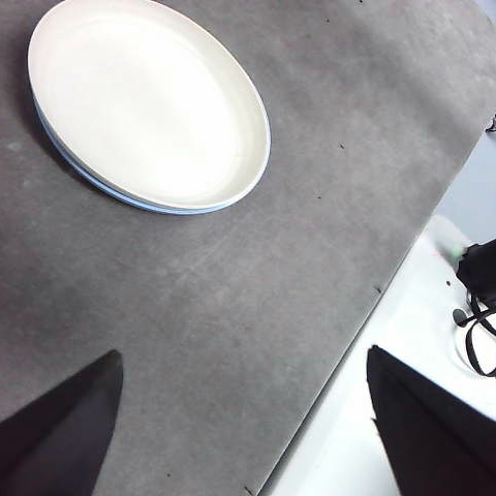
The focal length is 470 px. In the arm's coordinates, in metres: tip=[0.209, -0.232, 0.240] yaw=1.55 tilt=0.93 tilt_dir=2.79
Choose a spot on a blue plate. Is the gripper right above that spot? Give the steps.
Blue plate: pixel (79, 171)
Spot straight below the gripper: (113, 447)
Offset right in the image ≈ -0.054 m
Offset up in the image ≈ 0.182 m
Image right, in the arm's axes = (cos(yaw), sin(yaw)) = (cos(1.55), sin(1.55)) = (0.021, 1.000)
Image up, in the arm's axes = (-sin(yaw), cos(yaw)) = (-1.000, 0.021)
Move = offset right × image right + offset up × image up = -0.054 × (0.021, 1.000) + 0.182 × (-1.000, 0.021) = (-0.183, -0.050) m
New position = tip + move = (0.209, -0.232) + (-0.183, -0.050) = (0.026, -0.282) m
Distance to move = √((-0.183)² + (-0.050)²) = 0.190 m
Lined up (within 0.02 m)? 0.190 ≥ 0.02, so no
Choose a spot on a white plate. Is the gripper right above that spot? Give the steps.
White plate: pixel (148, 101)
Spot straight below the gripper: (113, 447)
Offset right in the image ≈ -0.011 m, after correcting for the viewing angle (in raw pixels, the point is right of the landing spot)
Offset up in the image ≈ 0.275 m
Image right, in the arm's axes = (cos(yaw), sin(yaw)) = (cos(1.55), sin(1.55)) = (0.021, 1.000)
Image up, in the arm's axes = (-sin(yaw), cos(yaw)) = (-1.000, 0.021)
Move = offset right × image right + offset up × image up = -0.011 × (0.021, 1.000) + 0.275 × (-1.000, 0.021) = (-0.275, -0.005) m
New position = tip + move = (0.209, -0.232) + (-0.275, -0.005) = (-0.066, -0.237) m
Distance to move = √((-0.275)² + (-0.005)²) = 0.275 m
Lined up (within 0.02 m)? 0.275 ≥ 0.02, so no
